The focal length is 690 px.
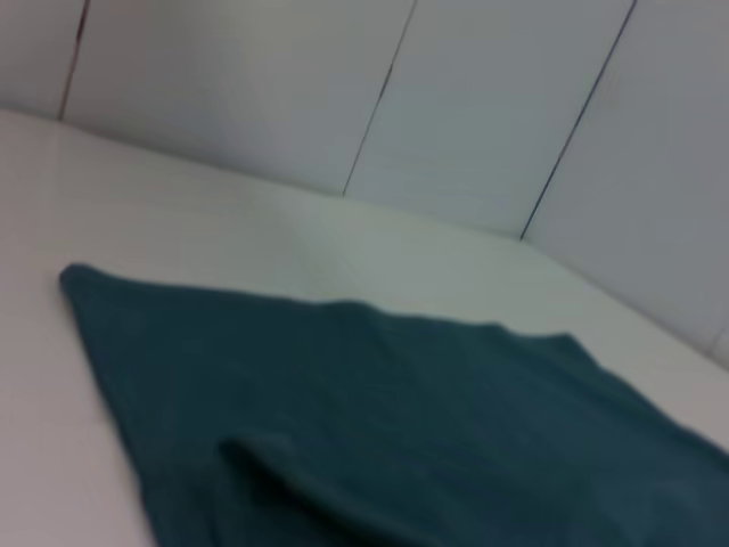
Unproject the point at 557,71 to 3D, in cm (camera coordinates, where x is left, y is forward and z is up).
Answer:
(-32.0, 111.8, 33.1)

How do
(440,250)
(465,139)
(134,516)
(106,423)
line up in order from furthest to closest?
(465,139), (440,250), (106,423), (134,516)

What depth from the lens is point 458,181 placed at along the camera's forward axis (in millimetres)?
1127

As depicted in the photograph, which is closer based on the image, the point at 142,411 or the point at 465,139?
the point at 142,411

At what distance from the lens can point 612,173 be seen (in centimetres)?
111.9

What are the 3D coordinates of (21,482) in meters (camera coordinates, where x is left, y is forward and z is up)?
(0.142, 0.296, -0.086)

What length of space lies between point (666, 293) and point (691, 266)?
0.05m

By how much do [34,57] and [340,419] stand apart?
0.61 meters

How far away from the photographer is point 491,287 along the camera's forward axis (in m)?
0.87

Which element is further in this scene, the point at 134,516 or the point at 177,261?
the point at 177,261

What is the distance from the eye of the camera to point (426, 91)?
3.373 ft

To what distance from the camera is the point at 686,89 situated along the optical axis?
1034mm

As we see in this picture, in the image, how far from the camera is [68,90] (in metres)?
0.82

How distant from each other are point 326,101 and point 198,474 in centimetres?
71.5

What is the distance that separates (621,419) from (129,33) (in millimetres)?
680

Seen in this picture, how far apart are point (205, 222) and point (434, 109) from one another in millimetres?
482

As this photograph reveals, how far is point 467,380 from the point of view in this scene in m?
0.56

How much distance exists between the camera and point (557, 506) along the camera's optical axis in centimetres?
43.2

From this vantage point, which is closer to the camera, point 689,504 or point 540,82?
point 689,504

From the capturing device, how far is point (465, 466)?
0.43 meters

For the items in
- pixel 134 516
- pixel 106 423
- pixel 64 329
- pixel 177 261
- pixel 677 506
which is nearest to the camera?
pixel 134 516

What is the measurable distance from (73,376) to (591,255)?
3.046 ft

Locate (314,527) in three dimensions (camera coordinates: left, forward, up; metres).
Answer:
(0.020, 0.329, -0.117)
